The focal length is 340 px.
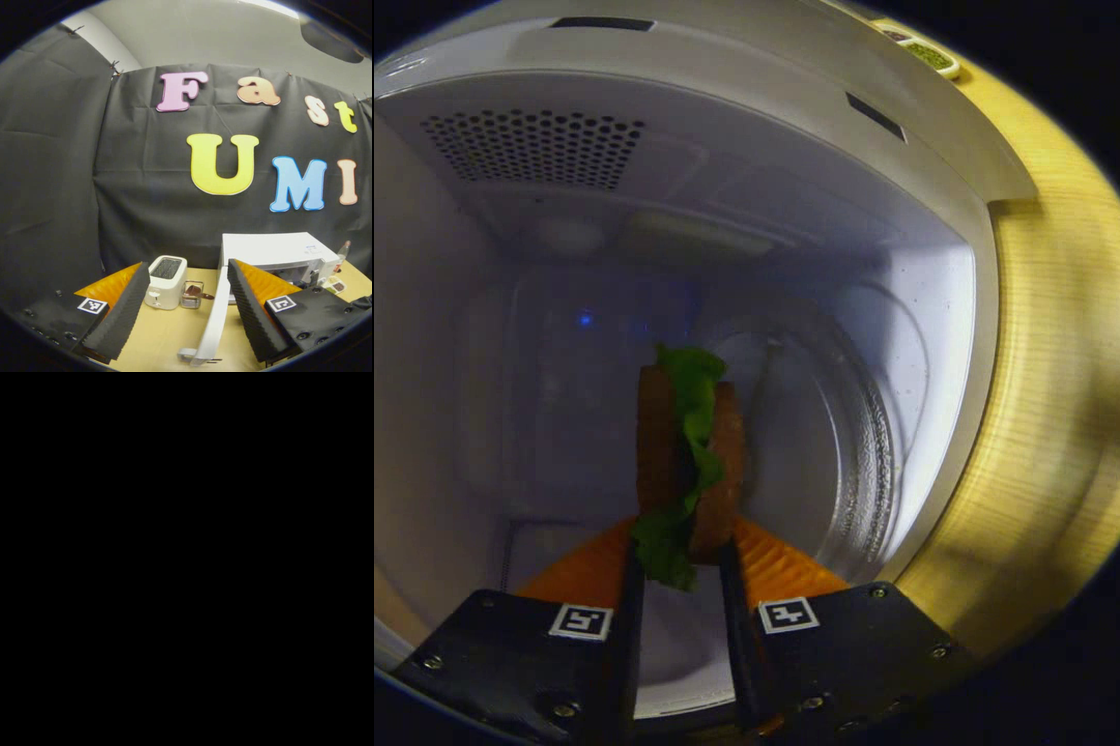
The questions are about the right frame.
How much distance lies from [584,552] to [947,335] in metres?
0.147

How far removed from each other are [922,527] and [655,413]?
11.9 centimetres

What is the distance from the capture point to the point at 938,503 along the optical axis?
10.7cm

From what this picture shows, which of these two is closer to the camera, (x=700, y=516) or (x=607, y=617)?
(x=607, y=617)

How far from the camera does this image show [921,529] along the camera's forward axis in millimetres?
108

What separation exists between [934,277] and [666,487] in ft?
0.409

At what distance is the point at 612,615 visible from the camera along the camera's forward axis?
0.056 m

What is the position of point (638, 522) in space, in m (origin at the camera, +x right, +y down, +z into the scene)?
(-0.036, 0.060, 0.102)

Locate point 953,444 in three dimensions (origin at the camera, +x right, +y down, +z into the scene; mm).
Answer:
(76, 27, 99)

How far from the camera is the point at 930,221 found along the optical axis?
7.6 cm

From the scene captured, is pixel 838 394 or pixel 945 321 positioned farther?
pixel 838 394

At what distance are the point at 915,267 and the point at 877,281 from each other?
1.8 cm

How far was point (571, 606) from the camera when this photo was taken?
0.179 feet

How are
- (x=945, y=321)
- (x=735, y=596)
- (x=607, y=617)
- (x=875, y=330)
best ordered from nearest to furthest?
(x=607, y=617)
(x=735, y=596)
(x=945, y=321)
(x=875, y=330)

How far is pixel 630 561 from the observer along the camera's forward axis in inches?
3.42

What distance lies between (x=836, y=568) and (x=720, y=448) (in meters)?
0.085

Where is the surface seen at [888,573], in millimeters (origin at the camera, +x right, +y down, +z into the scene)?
(68, 95, 110)

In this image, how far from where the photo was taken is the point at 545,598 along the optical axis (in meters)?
0.058

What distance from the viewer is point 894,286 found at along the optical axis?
0.113m

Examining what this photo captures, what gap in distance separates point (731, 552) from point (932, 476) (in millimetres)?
77

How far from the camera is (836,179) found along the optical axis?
2.72 inches

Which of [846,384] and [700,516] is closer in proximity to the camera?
[700,516]

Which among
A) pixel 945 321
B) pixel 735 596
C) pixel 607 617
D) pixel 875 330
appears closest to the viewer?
pixel 607 617
